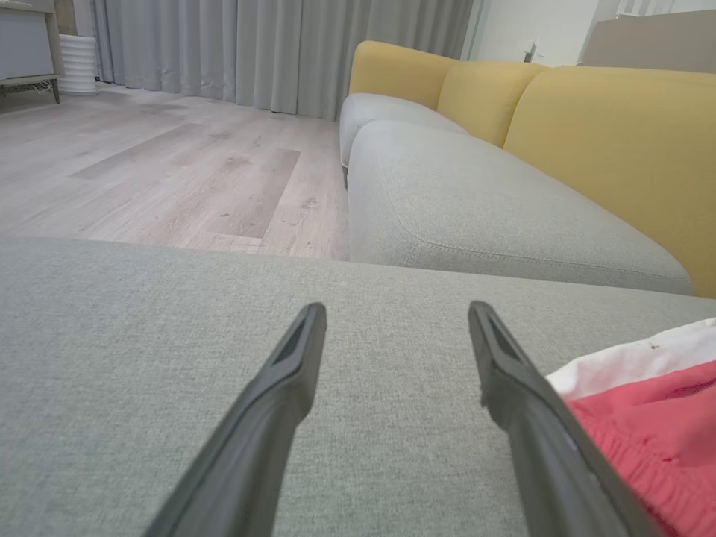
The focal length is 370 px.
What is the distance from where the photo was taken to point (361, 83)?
2.54 m

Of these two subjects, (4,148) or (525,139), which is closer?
(525,139)

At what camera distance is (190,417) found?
167mm

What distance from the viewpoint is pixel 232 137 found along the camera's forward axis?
2.24 metres

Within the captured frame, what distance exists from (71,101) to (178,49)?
3.512ft

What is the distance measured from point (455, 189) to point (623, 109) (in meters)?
0.58

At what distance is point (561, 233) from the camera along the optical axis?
0.56m

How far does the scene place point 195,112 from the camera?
2701 mm

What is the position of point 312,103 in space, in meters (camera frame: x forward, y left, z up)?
(3.359, 0.395, 1.472)

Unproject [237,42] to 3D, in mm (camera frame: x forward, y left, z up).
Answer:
(3103, 972, 1834)

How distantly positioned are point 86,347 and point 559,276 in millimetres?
546

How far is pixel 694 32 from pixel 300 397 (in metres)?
1.56

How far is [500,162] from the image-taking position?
3.138 ft

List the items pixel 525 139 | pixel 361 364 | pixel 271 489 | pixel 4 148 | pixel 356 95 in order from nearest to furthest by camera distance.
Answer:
pixel 271 489, pixel 361 364, pixel 525 139, pixel 4 148, pixel 356 95

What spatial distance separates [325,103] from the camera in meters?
3.36

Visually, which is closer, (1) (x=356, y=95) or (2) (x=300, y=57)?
(1) (x=356, y=95)

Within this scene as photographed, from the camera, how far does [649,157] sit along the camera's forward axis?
0.75 meters

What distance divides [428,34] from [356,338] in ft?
11.84

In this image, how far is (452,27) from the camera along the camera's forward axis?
10.235 feet

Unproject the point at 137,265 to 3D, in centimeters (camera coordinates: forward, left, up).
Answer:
(28.8, 16.5, 0.2)

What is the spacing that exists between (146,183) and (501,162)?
4.091 feet

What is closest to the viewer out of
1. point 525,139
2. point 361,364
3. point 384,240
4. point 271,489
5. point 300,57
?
point 271,489

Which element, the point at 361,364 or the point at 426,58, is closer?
the point at 361,364
